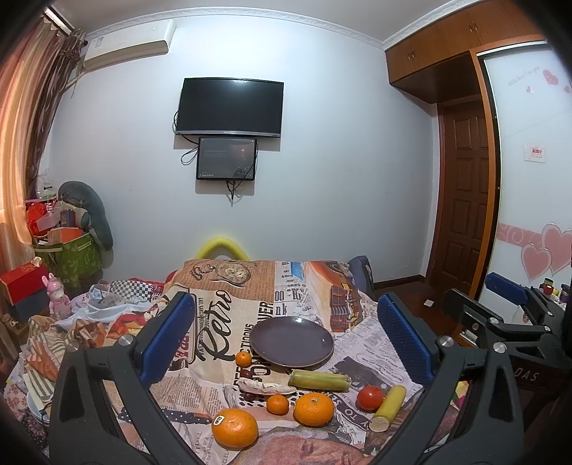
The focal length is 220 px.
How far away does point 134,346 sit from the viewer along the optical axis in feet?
0.20

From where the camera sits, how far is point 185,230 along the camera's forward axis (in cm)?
144.5

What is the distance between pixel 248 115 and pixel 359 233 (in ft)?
4.24

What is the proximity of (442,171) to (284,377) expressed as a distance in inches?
92.73

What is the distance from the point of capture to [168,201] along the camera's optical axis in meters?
1.38

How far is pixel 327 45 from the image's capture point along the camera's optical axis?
4.586 ft

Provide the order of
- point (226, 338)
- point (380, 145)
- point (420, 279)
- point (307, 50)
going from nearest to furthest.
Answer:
point (226, 338) < point (307, 50) < point (380, 145) < point (420, 279)

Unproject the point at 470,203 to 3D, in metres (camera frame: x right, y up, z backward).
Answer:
(1.726, 0.254, -1.522)

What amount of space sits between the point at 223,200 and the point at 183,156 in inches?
17.07

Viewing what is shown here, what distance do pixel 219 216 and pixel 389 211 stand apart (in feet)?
4.81

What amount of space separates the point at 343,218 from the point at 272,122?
0.93 meters

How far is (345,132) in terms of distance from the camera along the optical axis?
160.8 centimetres

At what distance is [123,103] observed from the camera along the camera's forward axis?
111.0 cm

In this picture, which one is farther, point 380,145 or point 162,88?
point 380,145

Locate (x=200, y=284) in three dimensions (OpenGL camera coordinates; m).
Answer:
(-0.279, -0.177, -0.664)

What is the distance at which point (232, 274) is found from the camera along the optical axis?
770 mm

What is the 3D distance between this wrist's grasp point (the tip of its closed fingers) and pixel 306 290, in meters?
0.62

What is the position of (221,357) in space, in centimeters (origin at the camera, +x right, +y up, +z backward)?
(-14.0, -27.1, -40.1)

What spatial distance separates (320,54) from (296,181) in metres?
1.16

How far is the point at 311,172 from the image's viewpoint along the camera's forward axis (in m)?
1.60

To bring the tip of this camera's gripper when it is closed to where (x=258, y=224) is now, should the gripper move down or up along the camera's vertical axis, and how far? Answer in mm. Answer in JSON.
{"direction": "up", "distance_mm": 76}

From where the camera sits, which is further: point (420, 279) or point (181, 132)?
point (420, 279)

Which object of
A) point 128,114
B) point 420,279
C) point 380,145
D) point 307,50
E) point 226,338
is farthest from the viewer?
point 420,279

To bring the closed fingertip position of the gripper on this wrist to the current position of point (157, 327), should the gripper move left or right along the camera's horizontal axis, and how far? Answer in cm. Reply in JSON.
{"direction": "left", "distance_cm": 5.6}

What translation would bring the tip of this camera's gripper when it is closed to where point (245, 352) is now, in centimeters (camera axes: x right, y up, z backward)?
(-8.4, -21.4, -26.5)

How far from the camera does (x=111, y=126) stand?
3.673 ft

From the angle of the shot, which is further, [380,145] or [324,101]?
[380,145]
